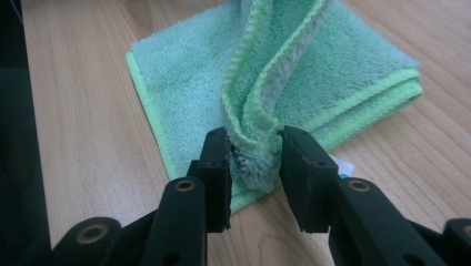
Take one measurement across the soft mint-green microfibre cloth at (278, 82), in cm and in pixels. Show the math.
Real size ≈ 13.2 cm
Edge pixels: (156, 139), (380, 36)
Size in the image = √((380 − 156)² + (139 − 36)²) = 247 px
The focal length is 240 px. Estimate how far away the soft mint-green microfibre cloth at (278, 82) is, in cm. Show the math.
Distance from the camera = focal length × real size / size in the image = 240 × 13.2 / 247 = 12.8 cm
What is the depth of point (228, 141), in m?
0.093
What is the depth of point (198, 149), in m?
0.117
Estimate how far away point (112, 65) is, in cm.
17.6
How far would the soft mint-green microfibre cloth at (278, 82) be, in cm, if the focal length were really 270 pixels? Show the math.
Distance from the camera = focal length × real size / size in the image = 270 × 13.2 / 247 = 14.4 cm
